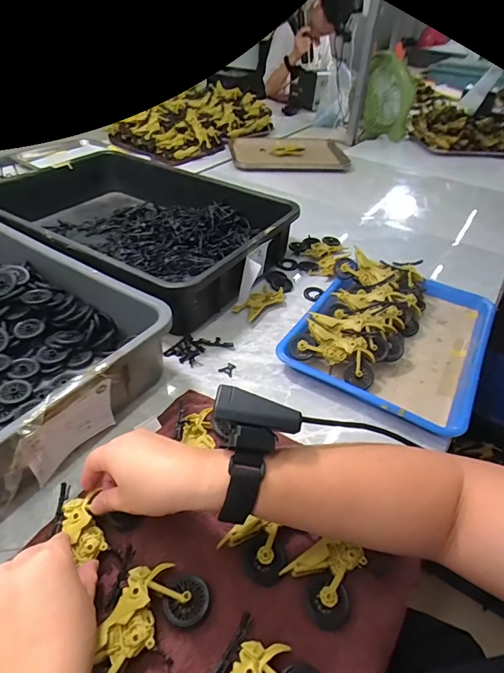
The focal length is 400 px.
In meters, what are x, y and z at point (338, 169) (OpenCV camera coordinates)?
(0.257, -0.495, 1.195)

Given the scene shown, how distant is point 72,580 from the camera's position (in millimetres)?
269

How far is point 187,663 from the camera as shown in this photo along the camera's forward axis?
1.003ft

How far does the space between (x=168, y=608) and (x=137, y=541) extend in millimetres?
67

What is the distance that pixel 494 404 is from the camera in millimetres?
1186

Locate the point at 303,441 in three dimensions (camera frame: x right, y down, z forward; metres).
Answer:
(0.061, 0.123, 0.475)

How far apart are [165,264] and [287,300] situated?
22.2cm

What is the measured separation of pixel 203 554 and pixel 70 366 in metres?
0.30

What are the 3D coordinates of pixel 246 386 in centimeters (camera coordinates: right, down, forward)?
(-0.7, 6.5, 52.8)

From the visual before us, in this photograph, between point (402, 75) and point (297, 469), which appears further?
point (402, 75)

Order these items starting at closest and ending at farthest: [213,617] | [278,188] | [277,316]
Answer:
[213,617]
[277,316]
[278,188]

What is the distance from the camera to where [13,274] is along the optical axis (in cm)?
55.5

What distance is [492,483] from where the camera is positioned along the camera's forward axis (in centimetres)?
29.3

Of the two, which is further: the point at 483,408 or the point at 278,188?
the point at 483,408

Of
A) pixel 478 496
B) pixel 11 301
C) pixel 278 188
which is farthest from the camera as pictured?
pixel 278 188

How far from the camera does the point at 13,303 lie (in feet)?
1.81

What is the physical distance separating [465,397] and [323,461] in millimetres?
286

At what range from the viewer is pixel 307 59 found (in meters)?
1.74

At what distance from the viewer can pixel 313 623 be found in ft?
1.07

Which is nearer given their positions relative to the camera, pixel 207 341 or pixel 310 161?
pixel 207 341

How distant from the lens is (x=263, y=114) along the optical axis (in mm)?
1343

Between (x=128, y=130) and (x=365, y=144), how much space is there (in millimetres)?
802

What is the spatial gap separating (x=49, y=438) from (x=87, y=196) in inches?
27.32
